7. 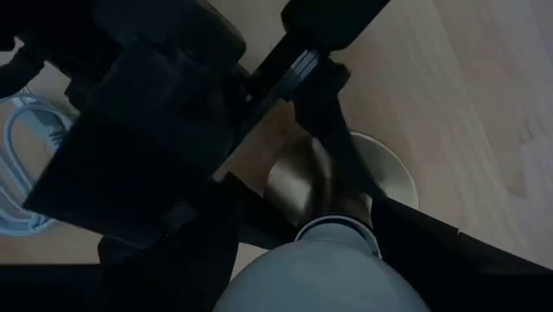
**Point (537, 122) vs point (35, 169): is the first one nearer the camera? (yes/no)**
Yes

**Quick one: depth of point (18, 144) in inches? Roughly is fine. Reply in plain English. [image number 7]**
Roughly 10 inches from the viewpoint.

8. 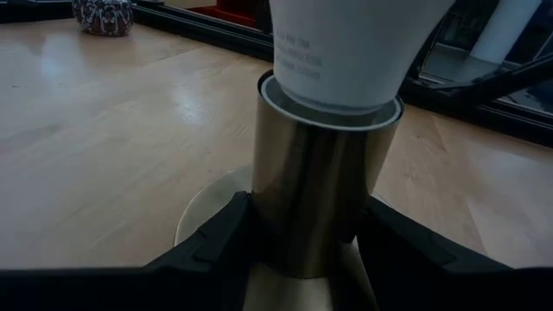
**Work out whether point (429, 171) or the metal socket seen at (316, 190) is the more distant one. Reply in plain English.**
Point (429, 171) is farther.

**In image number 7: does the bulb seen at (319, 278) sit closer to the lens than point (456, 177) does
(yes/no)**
Yes

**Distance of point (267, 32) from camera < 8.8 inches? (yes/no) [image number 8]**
No

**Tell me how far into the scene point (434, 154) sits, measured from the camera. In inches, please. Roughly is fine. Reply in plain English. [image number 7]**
About 7 inches from the camera.

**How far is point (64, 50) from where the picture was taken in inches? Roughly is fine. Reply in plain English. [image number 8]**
11 inches or so.

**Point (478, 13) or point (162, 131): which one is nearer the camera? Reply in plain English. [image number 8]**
Point (162, 131) is nearer.

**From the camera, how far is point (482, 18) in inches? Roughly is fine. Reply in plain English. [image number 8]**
124 inches or so.

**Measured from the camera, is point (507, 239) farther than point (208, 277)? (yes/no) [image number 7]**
Yes

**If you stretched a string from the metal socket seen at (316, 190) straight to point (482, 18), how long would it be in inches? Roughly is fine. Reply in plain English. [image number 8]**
They're about 164 inches apart.

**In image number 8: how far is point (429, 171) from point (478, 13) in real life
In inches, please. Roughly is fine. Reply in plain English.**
158 inches or so.

